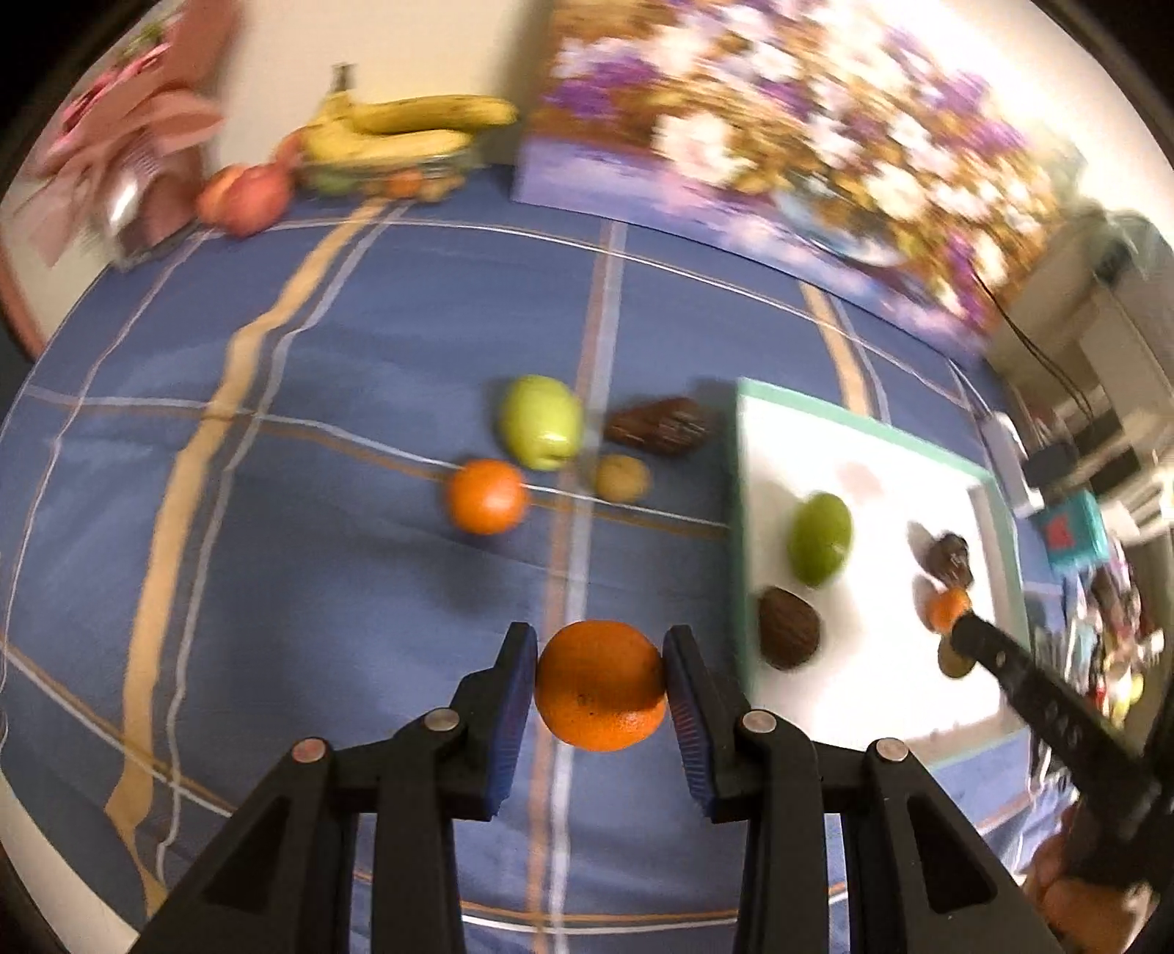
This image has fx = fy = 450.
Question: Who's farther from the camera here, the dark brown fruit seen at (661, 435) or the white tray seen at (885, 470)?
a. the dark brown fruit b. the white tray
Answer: b.

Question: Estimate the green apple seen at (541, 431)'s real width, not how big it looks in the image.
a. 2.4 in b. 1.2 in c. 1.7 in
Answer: c.

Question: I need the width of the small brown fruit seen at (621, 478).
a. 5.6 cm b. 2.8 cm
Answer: b.

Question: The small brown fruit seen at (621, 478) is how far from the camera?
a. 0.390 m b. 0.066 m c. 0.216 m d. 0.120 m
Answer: c.

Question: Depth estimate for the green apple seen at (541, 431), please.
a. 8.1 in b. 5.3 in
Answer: a.

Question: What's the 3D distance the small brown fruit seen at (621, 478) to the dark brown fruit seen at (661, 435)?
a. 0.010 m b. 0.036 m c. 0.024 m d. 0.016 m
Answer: b.

